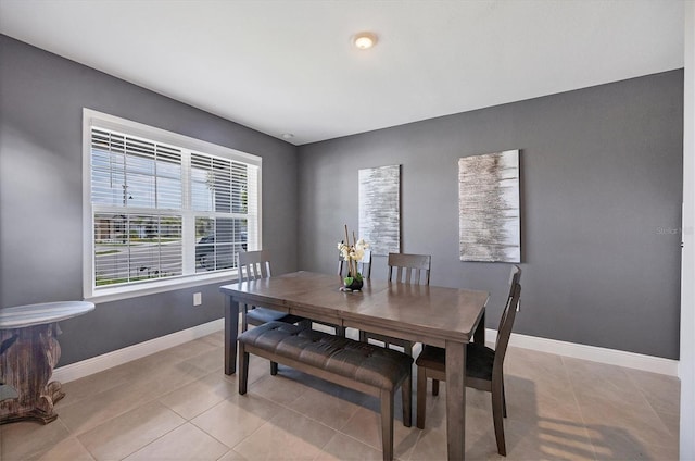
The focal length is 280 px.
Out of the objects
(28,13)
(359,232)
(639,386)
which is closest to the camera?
(28,13)

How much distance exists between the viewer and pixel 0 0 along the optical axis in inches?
65.7

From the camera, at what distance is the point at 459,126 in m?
3.29

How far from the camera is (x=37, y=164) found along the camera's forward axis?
6.99 feet

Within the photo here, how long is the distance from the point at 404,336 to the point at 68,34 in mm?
3022

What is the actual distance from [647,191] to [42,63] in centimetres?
507

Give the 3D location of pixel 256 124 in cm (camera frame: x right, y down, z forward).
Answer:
(-119, -139, 369)

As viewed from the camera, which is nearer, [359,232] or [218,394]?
[218,394]

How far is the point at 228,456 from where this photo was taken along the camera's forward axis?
1563 mm

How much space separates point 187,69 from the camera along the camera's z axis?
2396 mm

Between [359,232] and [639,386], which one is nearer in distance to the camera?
[639,386]

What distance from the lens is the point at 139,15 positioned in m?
1.79

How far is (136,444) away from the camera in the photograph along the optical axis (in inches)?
65.1

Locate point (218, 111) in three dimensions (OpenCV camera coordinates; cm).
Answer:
(-150, -139, 328)

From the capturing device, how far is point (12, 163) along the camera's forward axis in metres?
2.02

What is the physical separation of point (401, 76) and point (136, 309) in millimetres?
3273

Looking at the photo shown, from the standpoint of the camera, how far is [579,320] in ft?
8.95

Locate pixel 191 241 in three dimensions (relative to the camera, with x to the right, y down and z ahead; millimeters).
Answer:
(-1799, 132, 3252)

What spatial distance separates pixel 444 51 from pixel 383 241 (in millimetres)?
2243

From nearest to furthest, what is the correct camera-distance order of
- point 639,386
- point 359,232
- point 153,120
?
point 639,386
point 153,120
point 359,232

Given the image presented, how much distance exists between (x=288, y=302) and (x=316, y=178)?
9.24 feet

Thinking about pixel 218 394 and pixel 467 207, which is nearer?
pixel 218 394

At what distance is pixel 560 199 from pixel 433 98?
163cm
